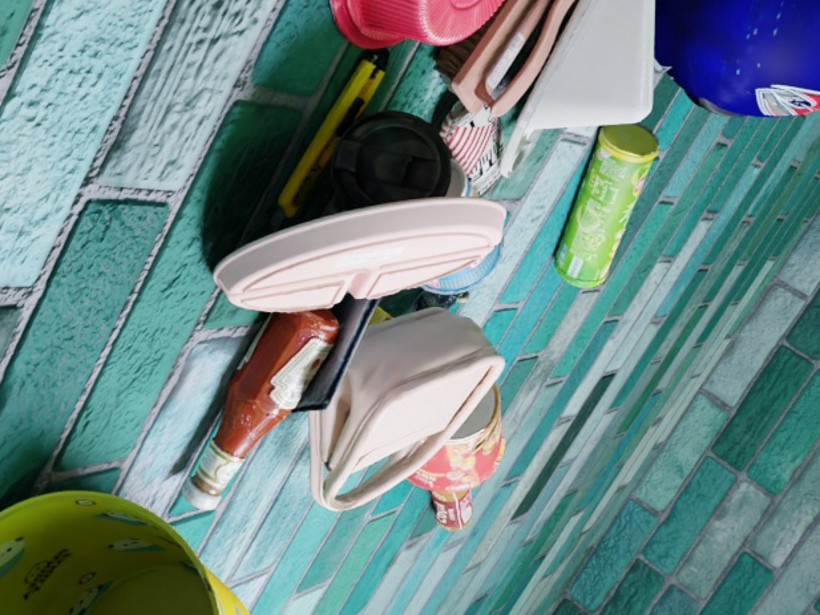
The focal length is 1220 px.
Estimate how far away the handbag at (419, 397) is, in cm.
121.4
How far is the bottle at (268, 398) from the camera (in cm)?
106.1
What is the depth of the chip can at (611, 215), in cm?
148.9
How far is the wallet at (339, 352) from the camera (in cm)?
107.4
